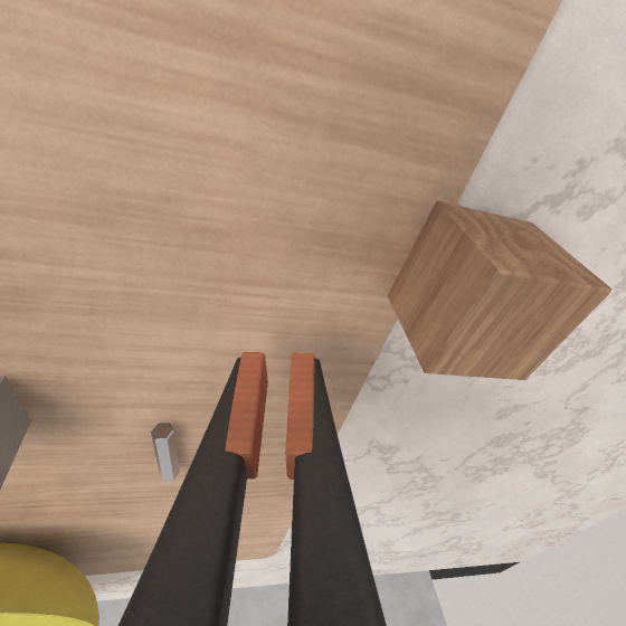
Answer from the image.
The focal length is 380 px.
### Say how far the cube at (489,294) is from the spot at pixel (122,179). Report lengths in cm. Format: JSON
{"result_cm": 9.7}

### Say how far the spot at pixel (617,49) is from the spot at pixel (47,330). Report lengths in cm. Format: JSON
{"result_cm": 18.4}

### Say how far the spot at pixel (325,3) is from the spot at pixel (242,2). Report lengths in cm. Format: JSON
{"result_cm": 1.8}

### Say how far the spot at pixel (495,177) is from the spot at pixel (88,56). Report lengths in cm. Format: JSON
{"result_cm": 11.0}

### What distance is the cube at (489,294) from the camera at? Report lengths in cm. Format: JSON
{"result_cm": 9.2}

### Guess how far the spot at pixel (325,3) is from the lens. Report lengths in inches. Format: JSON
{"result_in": 3.2}

